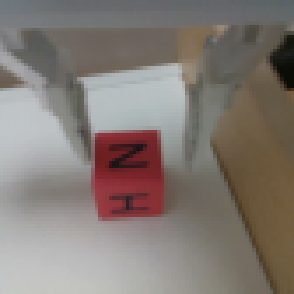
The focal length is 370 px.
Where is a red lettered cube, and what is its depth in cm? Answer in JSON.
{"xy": [131, 176], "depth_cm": 17.9}
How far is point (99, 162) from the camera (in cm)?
18.2
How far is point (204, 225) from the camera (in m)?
0.204
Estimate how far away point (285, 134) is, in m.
0.142
